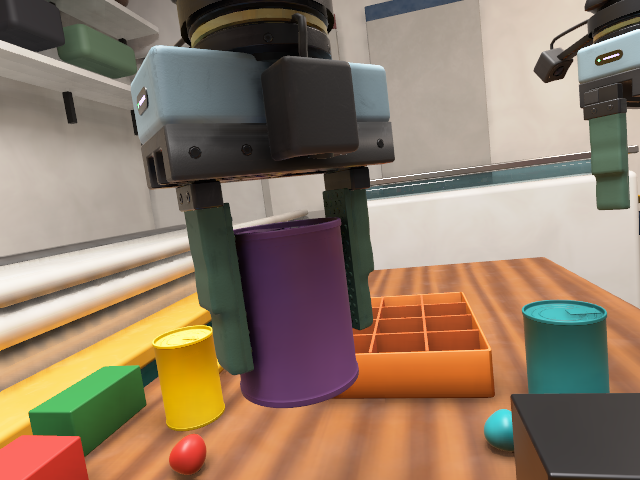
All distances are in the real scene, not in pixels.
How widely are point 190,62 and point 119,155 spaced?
3.18m

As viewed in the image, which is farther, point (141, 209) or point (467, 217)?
point (141, 209)

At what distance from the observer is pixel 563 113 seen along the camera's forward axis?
253.7 cm

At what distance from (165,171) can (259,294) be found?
64 millimetres

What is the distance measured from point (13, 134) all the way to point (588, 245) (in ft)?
10.17

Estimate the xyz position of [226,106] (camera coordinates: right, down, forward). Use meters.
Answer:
(-0.036, -0.051, 0.155)

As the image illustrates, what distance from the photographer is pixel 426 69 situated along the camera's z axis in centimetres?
260.0

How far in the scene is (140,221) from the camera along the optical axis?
10.171 feet

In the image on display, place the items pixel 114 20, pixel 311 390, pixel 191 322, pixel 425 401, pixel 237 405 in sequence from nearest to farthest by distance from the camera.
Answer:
pixel 311 390 < pixel 425 401 < pixel 237 405 < pixel 191 322 < pixel 114 20

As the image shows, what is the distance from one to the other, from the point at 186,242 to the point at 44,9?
1.68 meters

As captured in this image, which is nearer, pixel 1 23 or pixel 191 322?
pixel 191 322

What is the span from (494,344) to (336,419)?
249 mm

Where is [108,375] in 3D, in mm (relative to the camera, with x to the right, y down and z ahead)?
(-235, 150, 448)

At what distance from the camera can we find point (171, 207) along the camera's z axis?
126.49 inches

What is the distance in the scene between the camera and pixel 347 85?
0.16m

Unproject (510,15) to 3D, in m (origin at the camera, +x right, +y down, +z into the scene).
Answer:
(1.191, -1.404, 2.527)

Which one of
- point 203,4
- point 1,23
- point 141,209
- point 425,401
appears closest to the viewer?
point 203,4

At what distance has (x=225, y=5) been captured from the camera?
0.16 m

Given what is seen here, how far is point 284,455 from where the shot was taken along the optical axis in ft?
1.15

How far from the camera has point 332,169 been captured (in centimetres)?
20.4

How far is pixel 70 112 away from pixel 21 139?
312mm

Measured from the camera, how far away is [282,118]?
5.97 inches

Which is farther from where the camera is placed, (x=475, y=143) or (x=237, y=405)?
(x=475, y=143)
